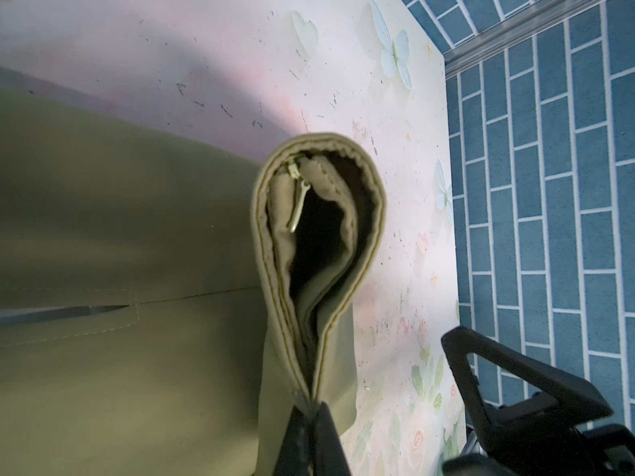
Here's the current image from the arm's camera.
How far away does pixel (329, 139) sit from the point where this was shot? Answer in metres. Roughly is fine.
The camera is 0.08 metres from pixel (329, 139).
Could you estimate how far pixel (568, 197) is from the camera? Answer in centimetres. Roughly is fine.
The camera is 46 centimetres from pixel (568, 197).
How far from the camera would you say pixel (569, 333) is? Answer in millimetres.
About 465 millimetres.
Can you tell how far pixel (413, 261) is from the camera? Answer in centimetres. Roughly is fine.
I'd say 39 centimetres.
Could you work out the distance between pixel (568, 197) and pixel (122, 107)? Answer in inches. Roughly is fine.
~24 inches
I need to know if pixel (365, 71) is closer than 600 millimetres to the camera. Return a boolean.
True
